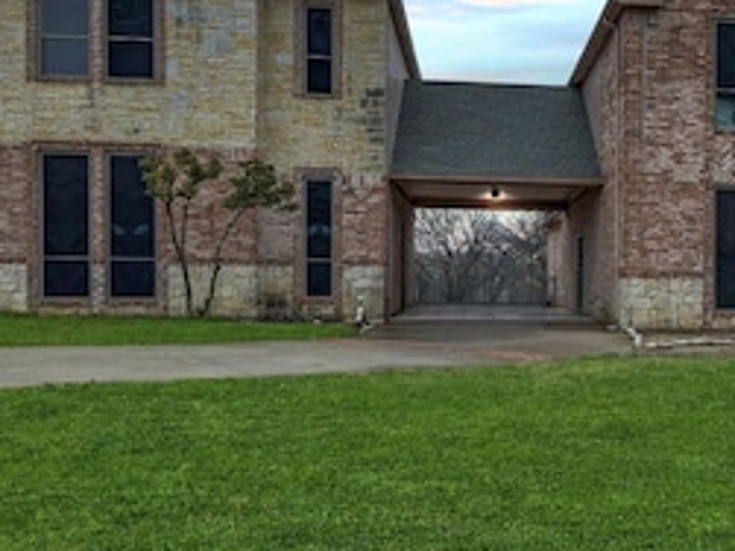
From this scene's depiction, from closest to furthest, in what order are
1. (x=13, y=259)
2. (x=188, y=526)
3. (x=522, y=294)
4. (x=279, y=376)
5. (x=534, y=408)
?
1. (x=188, y=526)
2. (x=534, y=408)
3. (x=279, y=376)
4. (x=13, y=259)
5. (x=522, y=294)

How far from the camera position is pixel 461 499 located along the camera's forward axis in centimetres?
624

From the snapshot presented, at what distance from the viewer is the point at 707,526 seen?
5.49 m

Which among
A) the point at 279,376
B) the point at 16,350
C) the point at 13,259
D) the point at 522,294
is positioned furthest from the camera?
the point at 522,294

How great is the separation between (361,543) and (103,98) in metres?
18.2

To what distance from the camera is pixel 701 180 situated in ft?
61.4

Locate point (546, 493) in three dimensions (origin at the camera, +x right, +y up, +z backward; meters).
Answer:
(1.27, -1.54, -6.28)

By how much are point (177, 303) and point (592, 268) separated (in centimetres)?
1012

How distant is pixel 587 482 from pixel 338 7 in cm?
1765

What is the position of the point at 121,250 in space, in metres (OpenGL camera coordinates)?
(-5.13, 0.52, -22.05)

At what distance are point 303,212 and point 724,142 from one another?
9851 millimetres

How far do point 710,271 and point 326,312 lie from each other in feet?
29.3

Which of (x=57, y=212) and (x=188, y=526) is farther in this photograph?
(x=57, y=212)

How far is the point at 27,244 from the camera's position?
2213cm

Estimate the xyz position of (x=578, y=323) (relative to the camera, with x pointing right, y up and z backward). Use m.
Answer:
(5.11, -1.17, -21.41)

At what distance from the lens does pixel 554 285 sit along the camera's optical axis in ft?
112

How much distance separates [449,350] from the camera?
47.9ft

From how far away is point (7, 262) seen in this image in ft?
72.7

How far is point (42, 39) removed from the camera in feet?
72.8

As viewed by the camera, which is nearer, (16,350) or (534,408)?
(534,408)

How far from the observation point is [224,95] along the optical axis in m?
21.8

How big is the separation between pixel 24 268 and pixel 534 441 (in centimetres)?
1682
